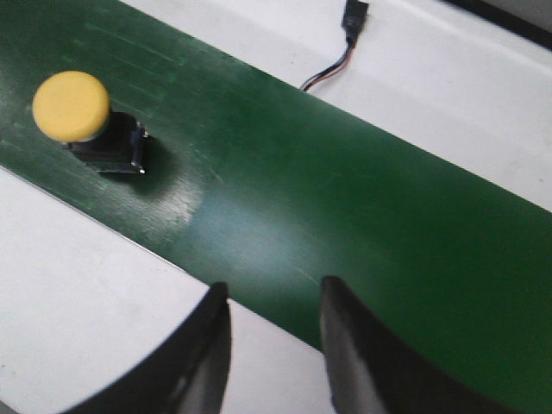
Relative to the gripper's fingertips, the yellow button is positioned 10.4 centimetres to the left, 4.1 centimetres up and 11.8 centimetres forward.
